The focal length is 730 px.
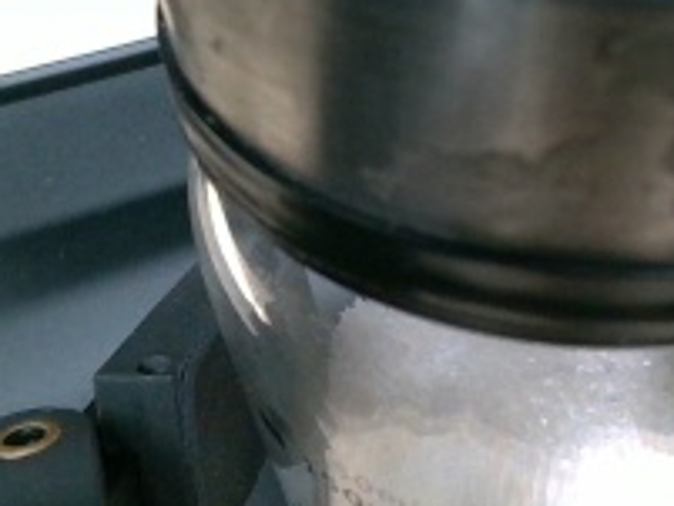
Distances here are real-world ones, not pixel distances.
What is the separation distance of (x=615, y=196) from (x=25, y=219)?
19.2cm

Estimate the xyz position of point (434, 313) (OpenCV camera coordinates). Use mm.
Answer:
(7, 4, 49)

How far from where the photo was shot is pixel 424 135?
4.0 centimetres

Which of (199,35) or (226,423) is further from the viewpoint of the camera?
(226,423)

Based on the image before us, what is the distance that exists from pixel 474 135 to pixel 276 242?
0.062 ft

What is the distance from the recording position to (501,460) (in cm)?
5.7

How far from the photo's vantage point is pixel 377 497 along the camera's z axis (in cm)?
6.7

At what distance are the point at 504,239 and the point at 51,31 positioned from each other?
0.935 ft

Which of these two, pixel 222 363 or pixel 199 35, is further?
pixel 222 363

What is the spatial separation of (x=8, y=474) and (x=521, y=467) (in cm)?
4.3

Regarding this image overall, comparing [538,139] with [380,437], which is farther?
[380,437]

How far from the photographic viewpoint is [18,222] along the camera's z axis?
0.669 feet

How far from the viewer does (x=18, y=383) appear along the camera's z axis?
0.561 feet

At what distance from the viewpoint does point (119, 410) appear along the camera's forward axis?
75 mm

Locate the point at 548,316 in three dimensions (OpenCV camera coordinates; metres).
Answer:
(0.014, 0.004, 0.046)

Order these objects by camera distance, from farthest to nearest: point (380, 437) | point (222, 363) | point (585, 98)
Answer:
1. point (222, 363)
2. point (380, 437)
3. point (585, 98)

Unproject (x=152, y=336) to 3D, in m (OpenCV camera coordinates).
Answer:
(-0.019, 0.009, 0.081)

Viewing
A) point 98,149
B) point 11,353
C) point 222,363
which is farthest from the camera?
point 98,149

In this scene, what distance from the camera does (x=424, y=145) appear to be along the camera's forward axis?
0.134 ft

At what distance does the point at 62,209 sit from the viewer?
0.21m

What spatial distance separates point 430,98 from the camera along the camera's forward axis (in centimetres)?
3.8

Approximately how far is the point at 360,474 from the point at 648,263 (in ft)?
0.12
